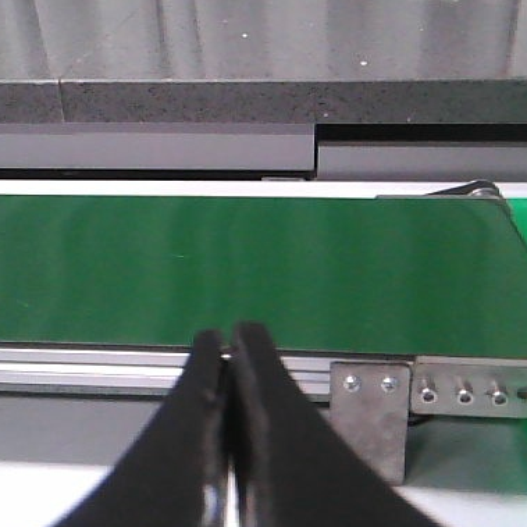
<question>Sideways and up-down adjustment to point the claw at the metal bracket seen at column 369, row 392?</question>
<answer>5.8 cm right; 11.3 cm down</answer>
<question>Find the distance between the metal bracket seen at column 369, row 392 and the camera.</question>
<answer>29.5 cm</answer>
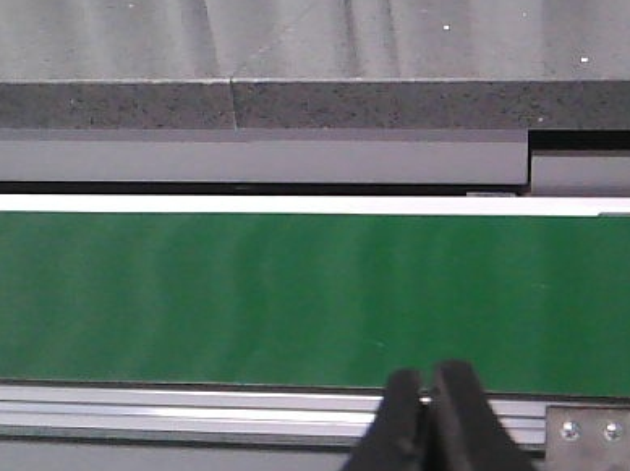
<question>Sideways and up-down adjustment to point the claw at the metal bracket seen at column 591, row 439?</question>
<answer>5.8 cm right; 11.2 cm down</answer>
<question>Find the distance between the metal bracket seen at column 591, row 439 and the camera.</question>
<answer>29.5 cm</answer>
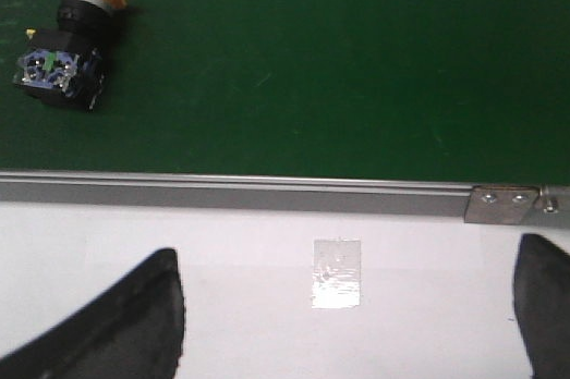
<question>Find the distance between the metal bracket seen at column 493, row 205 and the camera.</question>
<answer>29.9 cm</answer>
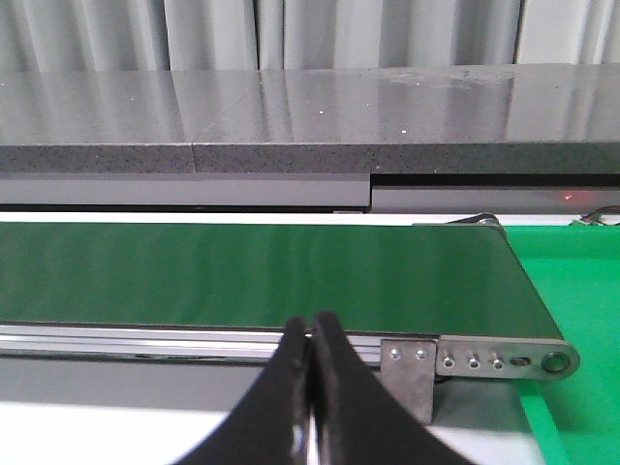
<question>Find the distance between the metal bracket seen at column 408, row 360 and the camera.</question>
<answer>29.5 cm</answer>
